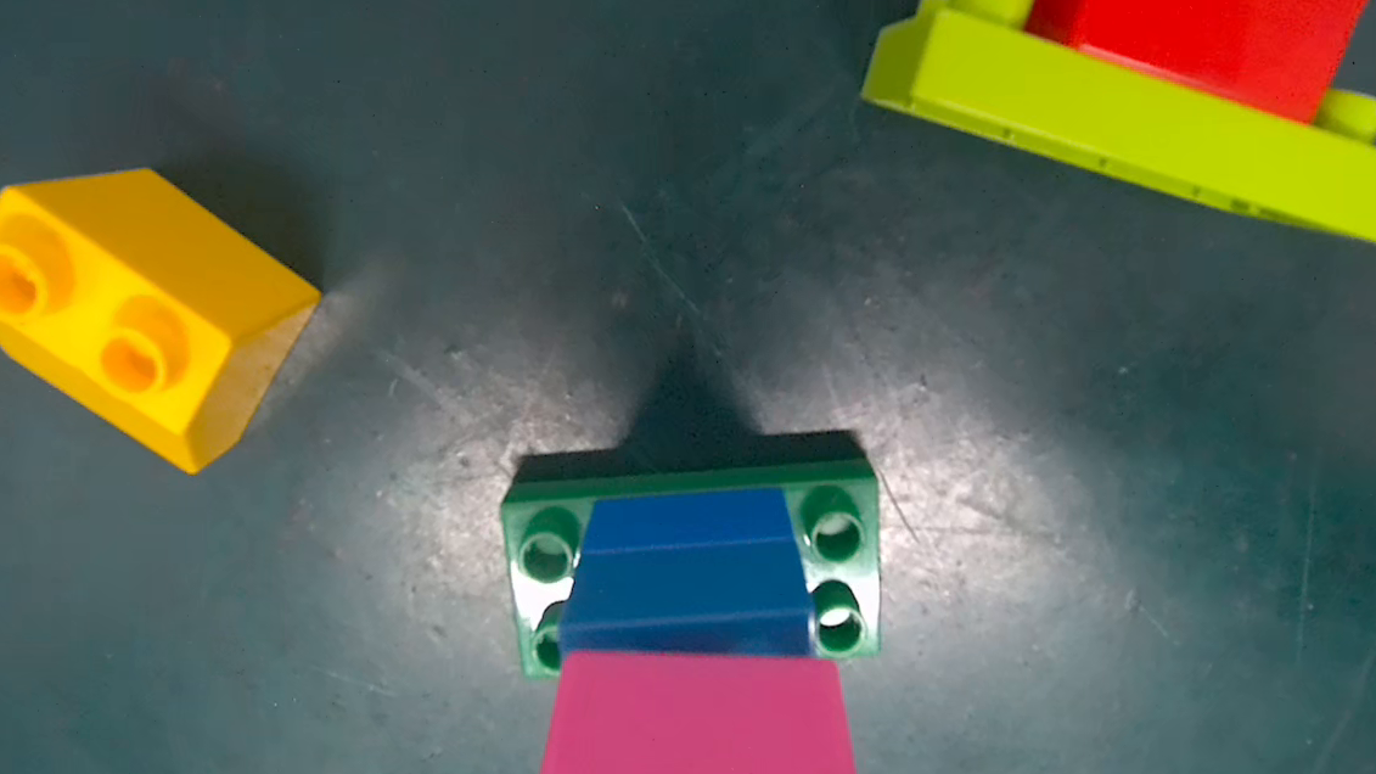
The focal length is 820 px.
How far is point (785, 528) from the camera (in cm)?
12.0
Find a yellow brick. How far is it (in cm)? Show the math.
Pixel: (149, 312)
Edges: (68, 394), (193, 202)
Size in pixels = sqrt((193 - 68)^2 + (394 - 202)^2) = 229 px
Actual size: about 3.1 cm
Depth = focal length * actual size / size in pixels = 820 * 3.1 / 229 = 11.1 cm
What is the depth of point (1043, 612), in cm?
15.0
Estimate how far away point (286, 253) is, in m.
0.130
